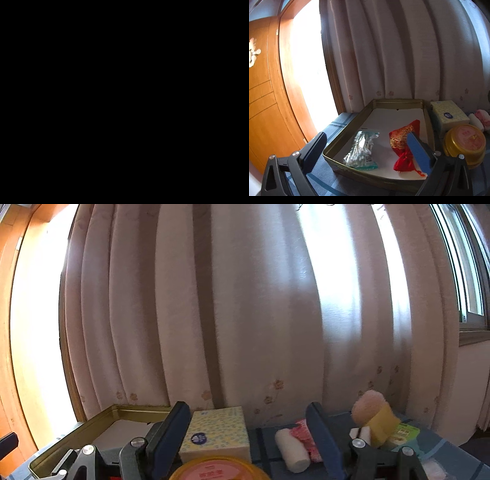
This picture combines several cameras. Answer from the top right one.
the depth at the surface at [343, 89], in metres? Leave out the unit. Answer: 0.418
distance the surface at [366, 188] and the swab bag at pixel [361, 150]
[metres] Leave out the unit. Answer: 0.078
Which has the larger depth value, the swab bag at pixel [361, 150] or the surface at [369, 162]? Answer: swab bag at pixel [361, 150]
How long would a straight line from the surface at [353, 20] to the surface at [414, 67] be, in metres? Leave out the unit. Answer: 0.230
